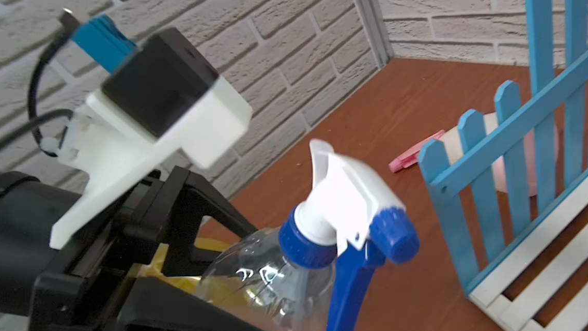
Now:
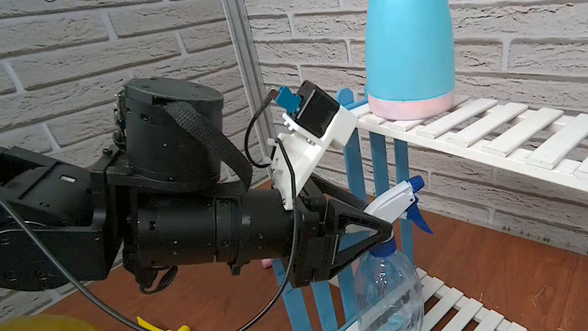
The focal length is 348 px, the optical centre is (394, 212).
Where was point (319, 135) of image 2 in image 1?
moved
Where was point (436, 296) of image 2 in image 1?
out of view
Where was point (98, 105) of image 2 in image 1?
[195, 6]
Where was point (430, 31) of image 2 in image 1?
out of view
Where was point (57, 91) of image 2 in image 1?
out of view
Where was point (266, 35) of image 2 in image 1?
out of view
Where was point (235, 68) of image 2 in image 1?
out of view
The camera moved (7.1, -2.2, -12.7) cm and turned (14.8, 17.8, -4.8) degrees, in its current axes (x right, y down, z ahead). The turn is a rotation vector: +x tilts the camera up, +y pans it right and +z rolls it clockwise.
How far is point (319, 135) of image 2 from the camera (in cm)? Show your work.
Match in image 1: it moved, so can't triangulate
Depth ~ 28.3 cm
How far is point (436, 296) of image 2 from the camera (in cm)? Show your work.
Match in image 1: out of view, so can't triangulate
Depth ~ 52.3 cm
